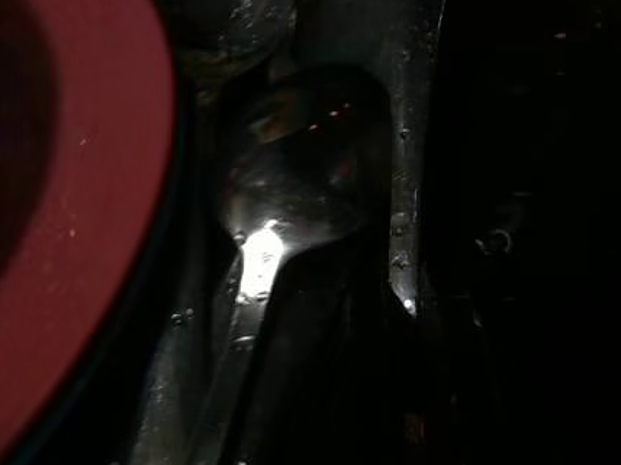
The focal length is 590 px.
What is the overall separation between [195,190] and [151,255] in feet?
0.045

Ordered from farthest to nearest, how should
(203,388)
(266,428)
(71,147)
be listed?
(71,147)
(203,388)
(266,428)

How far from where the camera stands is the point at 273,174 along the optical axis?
0.107 meters

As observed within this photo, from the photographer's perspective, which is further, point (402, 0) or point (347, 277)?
point (402, 0)

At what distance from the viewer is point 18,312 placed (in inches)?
4.15

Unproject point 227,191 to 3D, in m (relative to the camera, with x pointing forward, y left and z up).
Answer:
(0.107, 0.015, 0.007)

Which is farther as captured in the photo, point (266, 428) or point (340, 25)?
point (340, 25)

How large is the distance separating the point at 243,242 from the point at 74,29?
70 millimetres

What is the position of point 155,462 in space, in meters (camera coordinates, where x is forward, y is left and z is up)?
(0.096, 0.024, -0.036)

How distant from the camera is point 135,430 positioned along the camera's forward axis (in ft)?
0.329

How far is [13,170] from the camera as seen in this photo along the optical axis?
0.414 feet

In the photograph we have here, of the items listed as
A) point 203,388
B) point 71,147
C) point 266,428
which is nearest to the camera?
point 266,428

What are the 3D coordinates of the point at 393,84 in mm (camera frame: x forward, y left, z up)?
(117, -17, 30)

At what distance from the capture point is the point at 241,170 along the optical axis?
10.8cm

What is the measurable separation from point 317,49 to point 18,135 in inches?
2.65

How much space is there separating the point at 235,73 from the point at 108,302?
0.057 metres

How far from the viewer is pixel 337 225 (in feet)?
0.327

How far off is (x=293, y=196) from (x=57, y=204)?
4.6cm

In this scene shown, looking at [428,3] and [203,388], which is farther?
[428,3]

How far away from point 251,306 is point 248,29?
0.228ft

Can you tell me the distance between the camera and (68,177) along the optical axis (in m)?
0.116

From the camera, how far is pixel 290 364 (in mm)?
82

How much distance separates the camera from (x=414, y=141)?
0.361 ft
